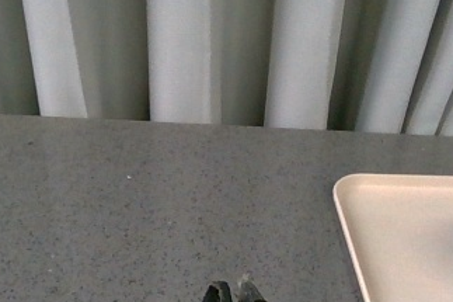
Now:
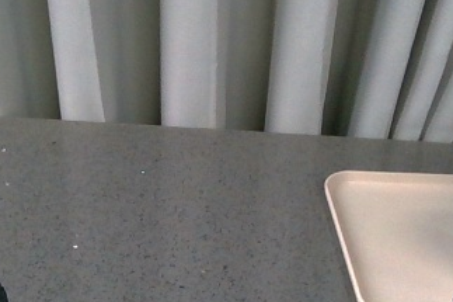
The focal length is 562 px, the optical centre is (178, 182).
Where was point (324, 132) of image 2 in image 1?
[331, 126]
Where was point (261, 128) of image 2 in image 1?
[260, 122]
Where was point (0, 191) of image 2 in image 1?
out of view
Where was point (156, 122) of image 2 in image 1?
[144, 116]
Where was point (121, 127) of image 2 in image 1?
[105, 123]
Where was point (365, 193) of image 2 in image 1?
[381, 201]
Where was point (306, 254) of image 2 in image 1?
[314, 276]
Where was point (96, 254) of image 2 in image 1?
[73, 280]
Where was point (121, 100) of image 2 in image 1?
[105, 93]
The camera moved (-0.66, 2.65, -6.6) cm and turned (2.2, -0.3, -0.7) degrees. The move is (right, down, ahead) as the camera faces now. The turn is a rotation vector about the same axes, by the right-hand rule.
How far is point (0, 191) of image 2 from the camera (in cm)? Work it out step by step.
In image 1: out of view, so can't triangulate
Estimated depth ≈ 57.7 cm
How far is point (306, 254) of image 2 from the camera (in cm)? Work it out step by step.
In image 1: (314, 276)
Lens distortion: small
With the camera's turn undone = (314, 276) rotated by (-2.2, 0.3, 0.7) degrees = (317, 300)
Parallax in y = 300 - 254 = 46 px
Pixels from centre = 300 - 182 = 118 px
Depth = (focal length × move down - pixels from centre × move ahead) / parallax = (562 × 2.65 - 118 × (-6.6)) / 46 = (1489.3 - (-778.8)) / 46 = 2268.1 / 46 = 49.3 cm
